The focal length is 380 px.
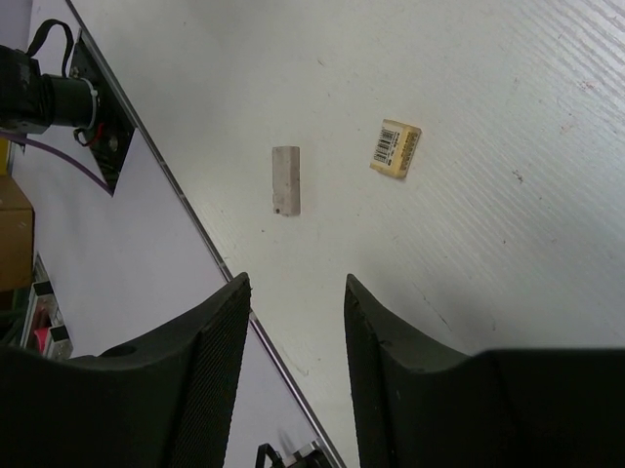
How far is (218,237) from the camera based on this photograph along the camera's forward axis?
389 mm

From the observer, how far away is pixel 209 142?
1.245 ft

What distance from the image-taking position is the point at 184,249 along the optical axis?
430 mm

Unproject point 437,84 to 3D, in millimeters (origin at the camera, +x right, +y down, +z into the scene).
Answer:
(75, -94, 229)

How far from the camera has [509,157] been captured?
209 millimetres

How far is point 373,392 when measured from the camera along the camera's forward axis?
2.96 inches

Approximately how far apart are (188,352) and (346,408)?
26.2 cm

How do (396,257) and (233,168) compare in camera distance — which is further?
(233,168)

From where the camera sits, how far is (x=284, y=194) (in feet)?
1.005

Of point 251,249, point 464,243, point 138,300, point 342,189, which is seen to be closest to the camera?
point 464,243

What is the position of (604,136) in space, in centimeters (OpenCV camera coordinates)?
(14.0, -5.0, 18.1)

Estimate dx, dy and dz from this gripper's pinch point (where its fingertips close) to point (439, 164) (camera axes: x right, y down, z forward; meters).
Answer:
(0.084, -0.063, 0.085)

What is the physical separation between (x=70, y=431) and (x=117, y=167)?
536 mm

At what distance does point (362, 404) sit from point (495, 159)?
17.3 cm

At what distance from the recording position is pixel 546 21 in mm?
190

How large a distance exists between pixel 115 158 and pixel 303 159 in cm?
33.4

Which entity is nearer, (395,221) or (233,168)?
(395,221)

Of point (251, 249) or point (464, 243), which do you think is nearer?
point (464, 243)

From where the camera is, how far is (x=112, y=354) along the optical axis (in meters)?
0.073

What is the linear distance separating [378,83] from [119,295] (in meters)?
0.490

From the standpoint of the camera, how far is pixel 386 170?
0.244 metres

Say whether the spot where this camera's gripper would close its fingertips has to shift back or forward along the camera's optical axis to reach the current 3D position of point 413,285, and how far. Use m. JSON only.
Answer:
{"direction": "forward", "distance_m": 0.106}

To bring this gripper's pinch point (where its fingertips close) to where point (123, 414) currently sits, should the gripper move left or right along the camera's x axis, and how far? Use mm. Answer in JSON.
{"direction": "left", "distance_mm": 21}

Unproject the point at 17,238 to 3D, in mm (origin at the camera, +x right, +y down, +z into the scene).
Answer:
(-628, -3, 803)

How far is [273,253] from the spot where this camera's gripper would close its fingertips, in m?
0.192

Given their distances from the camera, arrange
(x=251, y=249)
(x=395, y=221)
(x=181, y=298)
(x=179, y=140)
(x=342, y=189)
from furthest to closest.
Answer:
(x=181, y=298) > (x=179, y=140) > (x=251, y=249) > (x=342, y=189) > (x=395, y=221)

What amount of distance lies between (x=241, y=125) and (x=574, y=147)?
0.258m
